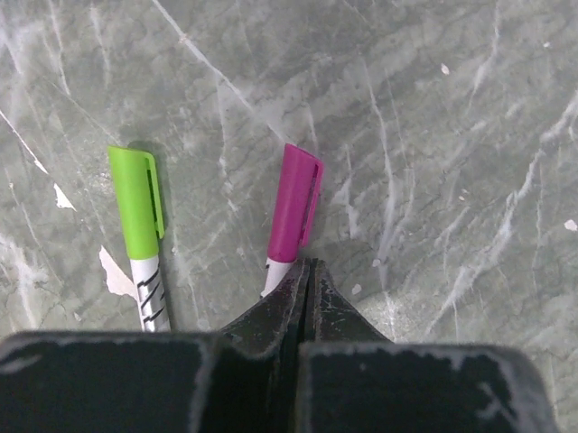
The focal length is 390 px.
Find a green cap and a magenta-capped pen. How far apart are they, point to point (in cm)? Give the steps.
Green cap: pixel (134, 166), depth ≈ 13.7 cm
Magenta-capped pen: pixel (302, 164), depth ≈ 13.6 cm
Offset across the image ≈ 5.9 cm
Depth offset = 13.7 − 13.6 = 0.1 cm
Total distance = √(offset across the image² + depth offset²) = √(5.9² + 0.1²) = 5.9 cm
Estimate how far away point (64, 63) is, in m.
0.138
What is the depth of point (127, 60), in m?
0.137
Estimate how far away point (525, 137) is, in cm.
13.8
